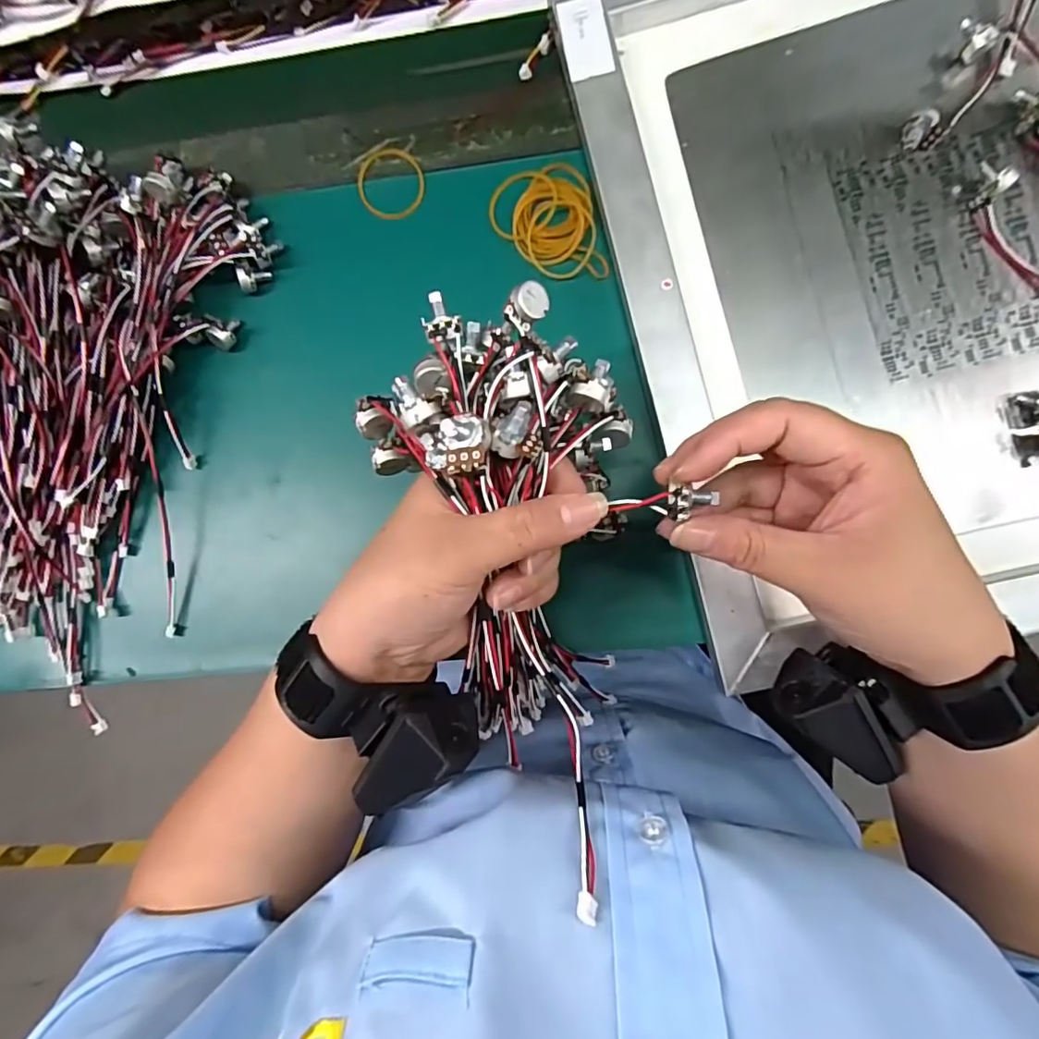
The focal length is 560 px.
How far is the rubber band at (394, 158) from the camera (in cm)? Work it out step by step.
Endpoints: (391, 145), (391, 221)
Actual size ≈ 4.8 cm
Apparent size = 221 − 145 = 76 px
Distance from the camera = focal length × actual size ÷ apparent size = 560 × 4.8 ÷ 76 = 35.4 cm
